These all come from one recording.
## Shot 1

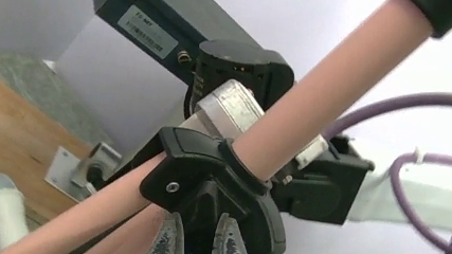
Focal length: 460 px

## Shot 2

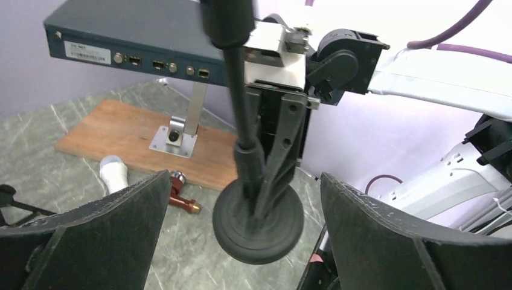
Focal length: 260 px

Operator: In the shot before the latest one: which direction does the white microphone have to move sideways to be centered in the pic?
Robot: right
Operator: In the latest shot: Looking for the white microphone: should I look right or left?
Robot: left
